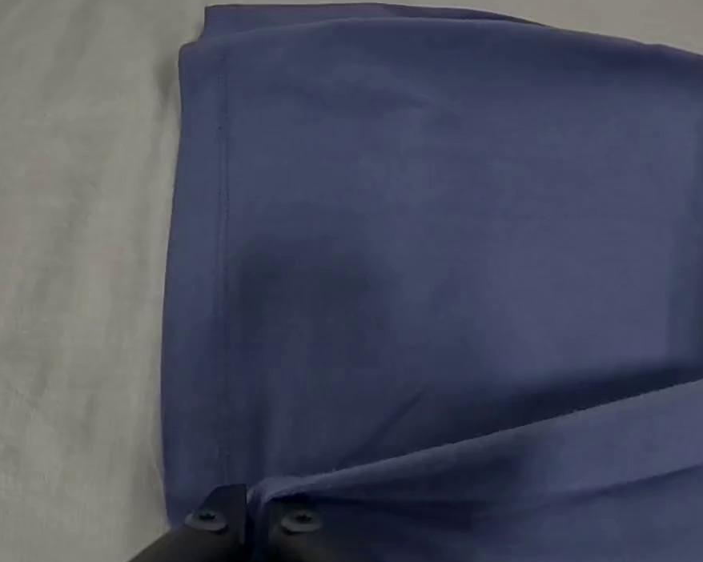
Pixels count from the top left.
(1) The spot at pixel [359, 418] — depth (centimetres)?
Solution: 12.0 cm
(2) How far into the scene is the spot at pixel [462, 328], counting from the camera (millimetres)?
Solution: 134 mm
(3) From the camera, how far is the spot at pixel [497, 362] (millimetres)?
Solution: 130 mm
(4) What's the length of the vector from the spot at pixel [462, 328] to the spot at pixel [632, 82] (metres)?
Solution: 0.181 m
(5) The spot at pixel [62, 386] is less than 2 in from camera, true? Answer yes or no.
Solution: No
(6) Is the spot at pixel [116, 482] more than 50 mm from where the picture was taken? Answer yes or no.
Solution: Yes
